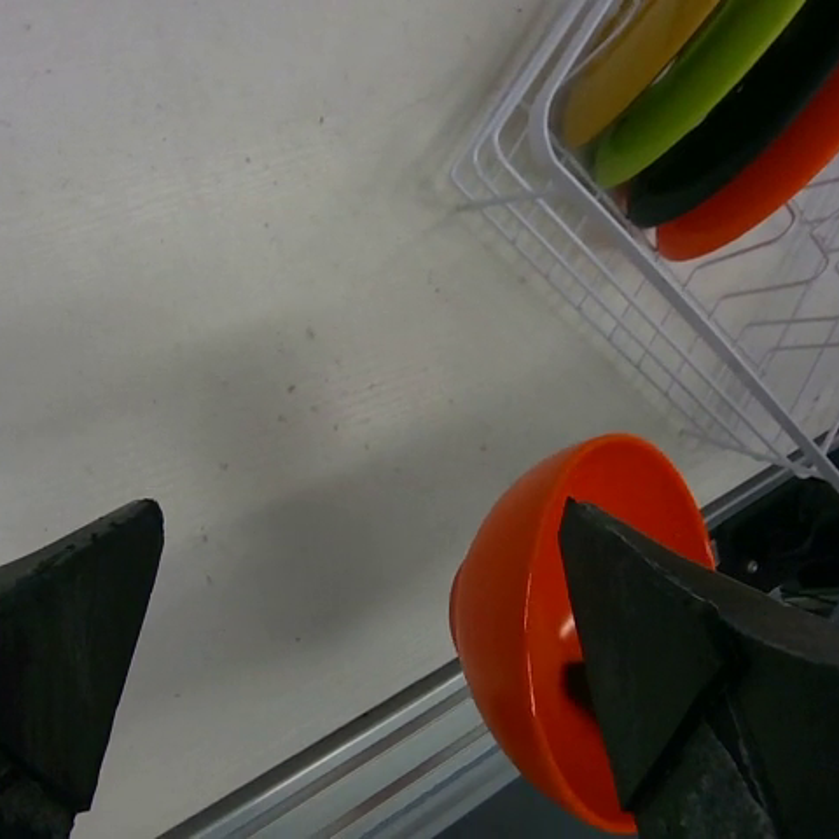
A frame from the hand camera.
[request] Sideways move to line up with the lime green plate at x=734, y=30, please. Spell it out.
[reply] Right: fifteen centimetres.
[request] The yellow plate at x=630, y=62, relative to the gripper: left side or right side?
[reply] Right.
